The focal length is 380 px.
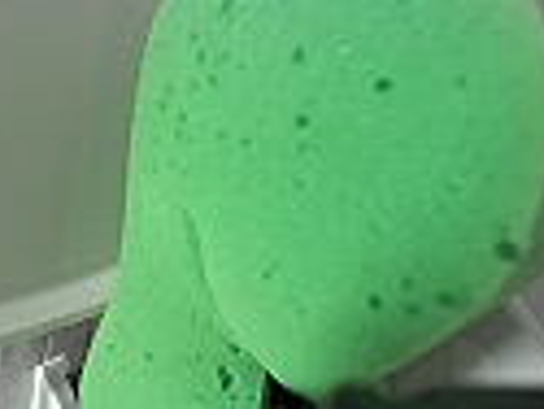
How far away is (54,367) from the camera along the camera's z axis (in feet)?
2.14

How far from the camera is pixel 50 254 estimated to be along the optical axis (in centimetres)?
16.6

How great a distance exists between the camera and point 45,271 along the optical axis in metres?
0.17

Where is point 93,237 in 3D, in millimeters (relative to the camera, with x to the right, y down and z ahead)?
(-86, 16, 175)

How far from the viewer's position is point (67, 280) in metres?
0.17

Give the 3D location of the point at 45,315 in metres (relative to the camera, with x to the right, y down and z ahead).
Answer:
(-0.104, 0.051, 0.163)

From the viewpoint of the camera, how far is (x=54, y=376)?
2.107 feet

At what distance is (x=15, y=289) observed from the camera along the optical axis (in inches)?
6.37

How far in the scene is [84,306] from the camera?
0.559 feet

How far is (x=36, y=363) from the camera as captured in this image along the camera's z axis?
0.64 metres

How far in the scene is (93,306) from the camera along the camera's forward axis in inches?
6.80
